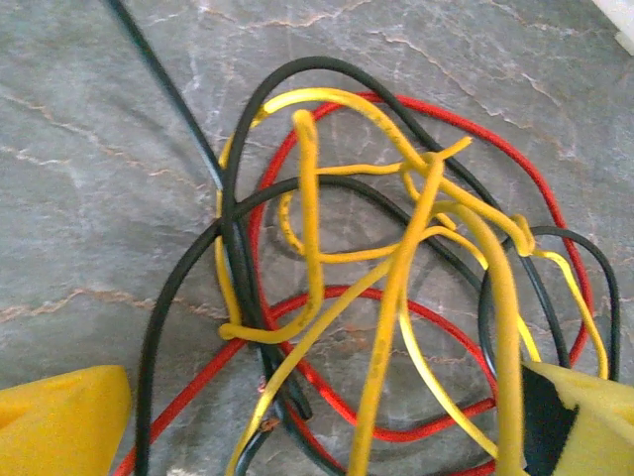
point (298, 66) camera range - 10.7 cm.
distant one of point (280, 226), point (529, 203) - Point (529, 203).
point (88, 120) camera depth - 9.6 cm.
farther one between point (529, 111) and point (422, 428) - Point (529, 111).
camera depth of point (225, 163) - 10.0 cm.
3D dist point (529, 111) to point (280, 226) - 11.6 cm.
